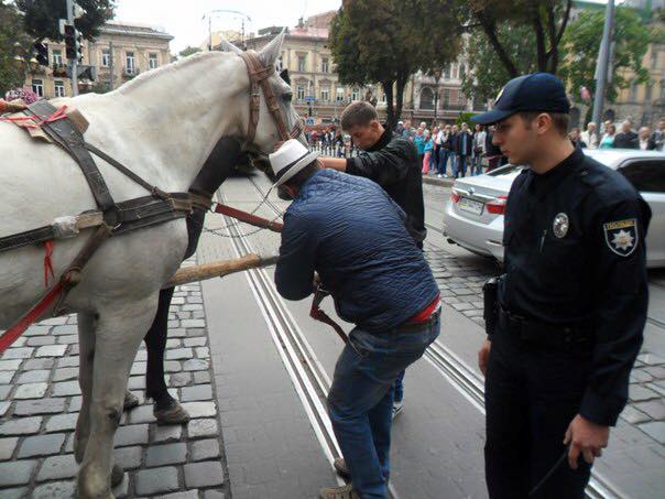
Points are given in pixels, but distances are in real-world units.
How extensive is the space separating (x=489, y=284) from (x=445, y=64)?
2897 centimetres

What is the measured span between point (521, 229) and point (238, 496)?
218cm

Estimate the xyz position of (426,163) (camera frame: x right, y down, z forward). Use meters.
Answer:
(4.05, -3.69, 22.56)

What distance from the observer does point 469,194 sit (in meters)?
7.95

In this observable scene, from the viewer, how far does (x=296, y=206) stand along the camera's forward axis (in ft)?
8.23

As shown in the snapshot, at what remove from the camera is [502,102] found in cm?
213

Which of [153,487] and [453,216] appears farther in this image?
[453,216]

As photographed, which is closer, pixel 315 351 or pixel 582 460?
pixel 582 460

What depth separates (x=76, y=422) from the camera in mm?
3500

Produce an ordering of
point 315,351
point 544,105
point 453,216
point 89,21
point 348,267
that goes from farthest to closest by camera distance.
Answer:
point 89,21
point 453,216
point 315,351
point 348,267
point 544,105

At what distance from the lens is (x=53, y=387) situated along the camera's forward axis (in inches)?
163

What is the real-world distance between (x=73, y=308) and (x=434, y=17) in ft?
61.6

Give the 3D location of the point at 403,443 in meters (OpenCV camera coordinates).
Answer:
(0.49, 1.34, 3.63)

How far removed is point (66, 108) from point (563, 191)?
7.38 feet

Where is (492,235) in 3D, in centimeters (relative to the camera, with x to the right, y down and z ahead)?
(224, -20, 734)

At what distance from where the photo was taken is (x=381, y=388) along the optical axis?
269 cm

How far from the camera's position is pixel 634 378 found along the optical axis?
460cm

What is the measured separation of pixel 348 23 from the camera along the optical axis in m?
30.6

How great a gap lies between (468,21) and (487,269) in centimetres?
1504

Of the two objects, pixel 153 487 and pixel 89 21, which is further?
pixel 89 21

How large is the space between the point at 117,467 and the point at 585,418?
2602 millimetres

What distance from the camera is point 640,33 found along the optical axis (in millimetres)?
47438

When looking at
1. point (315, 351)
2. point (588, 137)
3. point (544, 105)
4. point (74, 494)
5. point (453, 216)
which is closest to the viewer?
point (544, 105)
